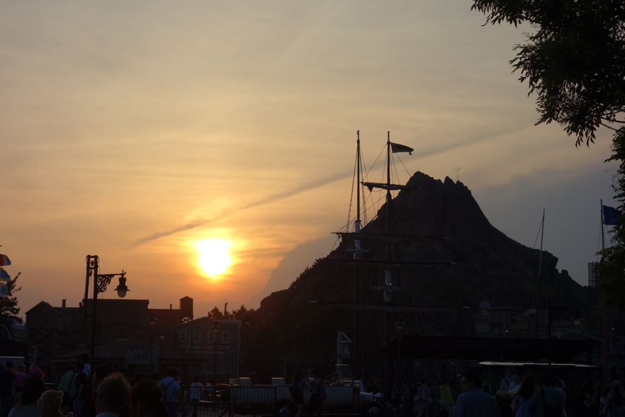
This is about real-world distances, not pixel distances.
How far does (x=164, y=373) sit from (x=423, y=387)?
44.4 meters

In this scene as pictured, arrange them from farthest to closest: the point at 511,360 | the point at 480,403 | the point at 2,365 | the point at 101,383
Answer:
the point at 511,360 → the point at 2,365 → the point at 480,403 → the point at 101,383

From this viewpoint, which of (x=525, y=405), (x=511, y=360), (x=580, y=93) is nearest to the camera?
(x=525, y=405)

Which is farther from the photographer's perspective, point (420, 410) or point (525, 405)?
point (420, 410)

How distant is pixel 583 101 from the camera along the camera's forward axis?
607 inches

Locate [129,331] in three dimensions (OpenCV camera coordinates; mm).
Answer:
(-19333, 12943, 77375)

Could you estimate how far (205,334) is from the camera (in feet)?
249

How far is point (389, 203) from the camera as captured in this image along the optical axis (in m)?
78.2

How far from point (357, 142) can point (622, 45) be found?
199ft

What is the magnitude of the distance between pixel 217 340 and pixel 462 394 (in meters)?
66.0

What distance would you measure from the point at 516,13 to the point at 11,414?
42.4ft

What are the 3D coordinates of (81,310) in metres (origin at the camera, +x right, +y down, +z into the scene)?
(-25.08, 11.10, 79.44)

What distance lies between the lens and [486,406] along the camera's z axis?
31.3ft

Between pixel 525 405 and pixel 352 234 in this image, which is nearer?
pixel 525 405

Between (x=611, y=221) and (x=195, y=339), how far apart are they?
49.1 meters

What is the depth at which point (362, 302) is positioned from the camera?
67.1m

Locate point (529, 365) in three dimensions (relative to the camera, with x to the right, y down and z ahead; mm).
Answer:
(7466, 5408, 25172)

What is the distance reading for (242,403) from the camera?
87.9ft

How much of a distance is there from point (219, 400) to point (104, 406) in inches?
1003

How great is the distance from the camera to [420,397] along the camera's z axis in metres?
28.2

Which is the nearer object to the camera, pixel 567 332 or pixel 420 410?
pixel 420 410

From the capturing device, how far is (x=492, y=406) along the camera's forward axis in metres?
9.57

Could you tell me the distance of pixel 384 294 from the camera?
70375 millimetres
